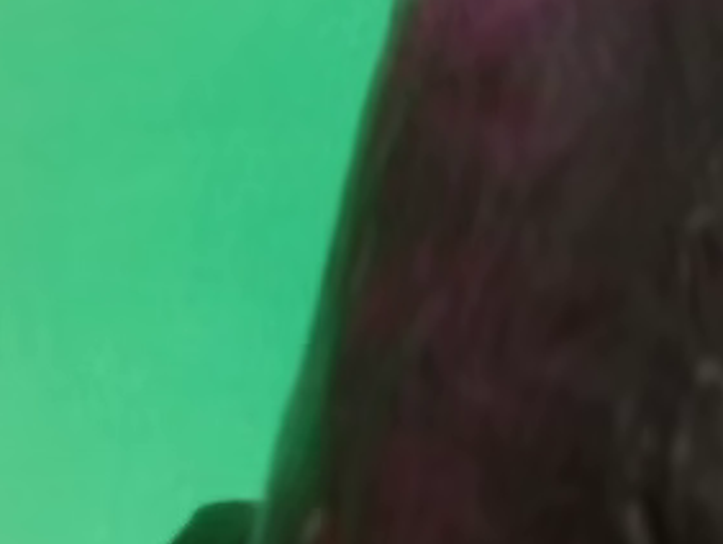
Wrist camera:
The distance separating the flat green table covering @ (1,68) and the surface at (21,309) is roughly 6.0 cm.
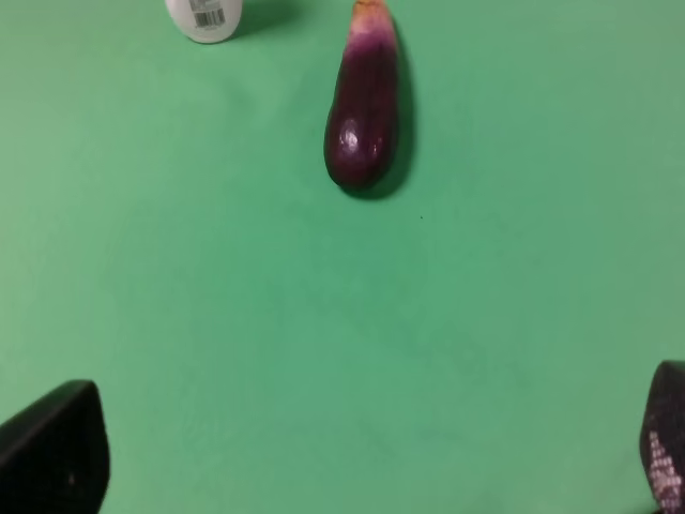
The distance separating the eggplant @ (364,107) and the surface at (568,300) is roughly 15.8 cm.
